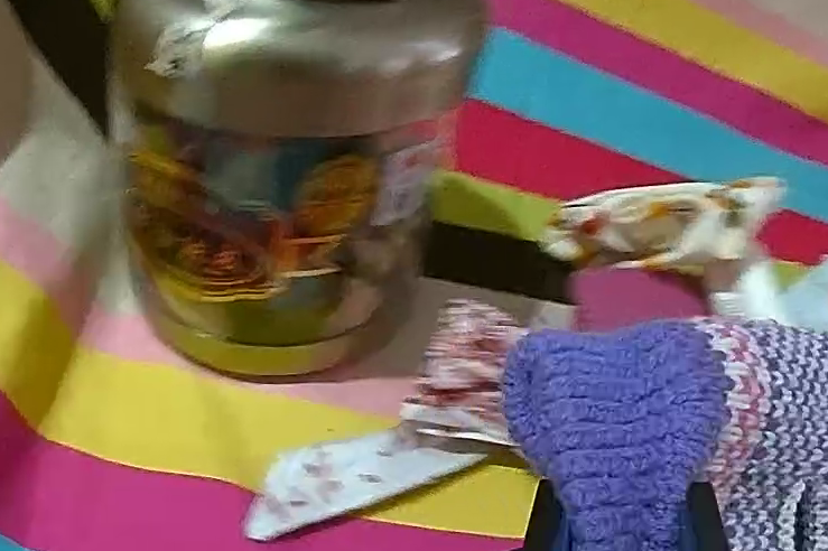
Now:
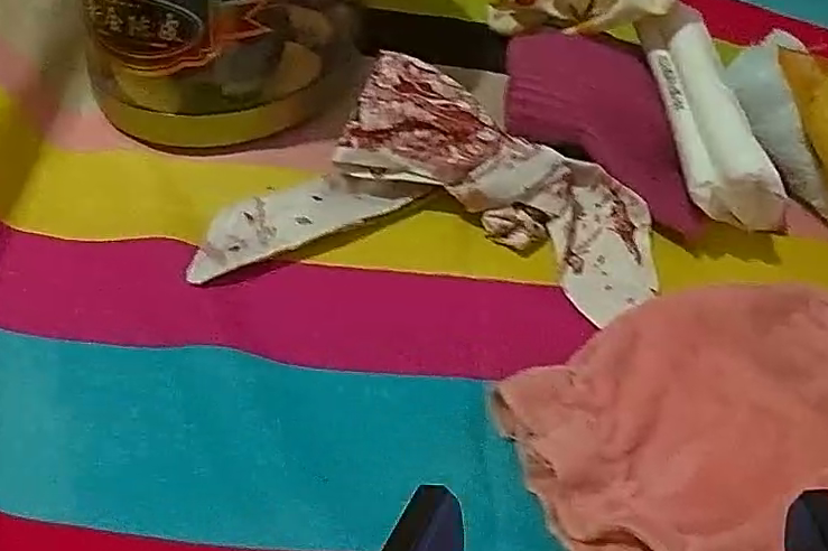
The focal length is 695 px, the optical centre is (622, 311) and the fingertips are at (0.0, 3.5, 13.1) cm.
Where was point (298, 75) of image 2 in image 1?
[358, 311]
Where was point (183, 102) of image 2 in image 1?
[236, 328]
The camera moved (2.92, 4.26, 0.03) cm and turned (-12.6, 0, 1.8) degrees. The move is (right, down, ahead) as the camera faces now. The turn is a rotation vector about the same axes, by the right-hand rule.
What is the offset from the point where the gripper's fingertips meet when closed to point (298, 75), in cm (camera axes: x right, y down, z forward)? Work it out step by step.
Same point in image 1: (358, 311)
Lens distortion: too large to triangulate
Depth by eye ~ 24.4 cm
Right of the camera ~ -12.9 cm
Down from the camera ~ -9.4 cm
From the fingertips = (right, down, depth) - fingertips = (-12.9, -9.4, 24.4) - (0.0, 3.5, 13.1) = (-12.9, -12.9, 11.3) cm
Between the fingers? no
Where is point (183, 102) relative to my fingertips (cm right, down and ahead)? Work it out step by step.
Same point in image 1: (236, 328)
Lens distortion: too large to triangulate
Depth by eye ~ 21.8 cm
Right of the camera ~ -16.8 cm
Down from the camera ~ -8.0 cm
From the fingertips = (right, down, depth) - fingertips = (-16.8, -8.0, 21.8) - (0.0, 3.5, 13.1) = (-16.8, -11.5, 8.7) cm
Between the fingers? no
